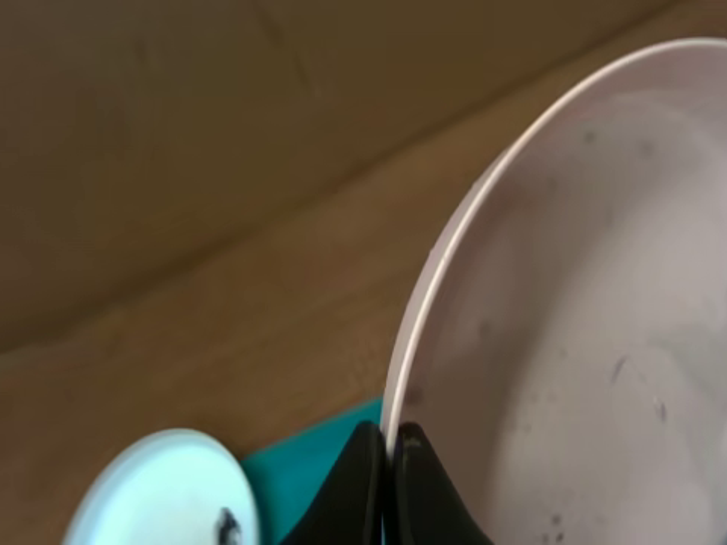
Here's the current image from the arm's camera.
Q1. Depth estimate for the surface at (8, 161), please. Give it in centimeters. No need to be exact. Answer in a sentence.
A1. The estimated depth of the surface at (8, 161) from the camera is 47cm.

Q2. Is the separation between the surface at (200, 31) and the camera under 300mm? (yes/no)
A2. no

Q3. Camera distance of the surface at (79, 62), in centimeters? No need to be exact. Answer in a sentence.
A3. The camera is separated from the surface at (79, 62) by 42cm.

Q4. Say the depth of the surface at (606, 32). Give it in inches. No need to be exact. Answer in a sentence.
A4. From the viewpoint of this photo, the surface at (606, 32) is 19in away.

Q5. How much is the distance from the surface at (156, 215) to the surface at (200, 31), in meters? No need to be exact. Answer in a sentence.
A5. Measured point to point, the surface at (156, 215) and the surface at (200, 31) are 0.22m apart.

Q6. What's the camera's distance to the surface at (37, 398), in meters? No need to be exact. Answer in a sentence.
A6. The surface at (37, 398) is at a depth of 0.61m.

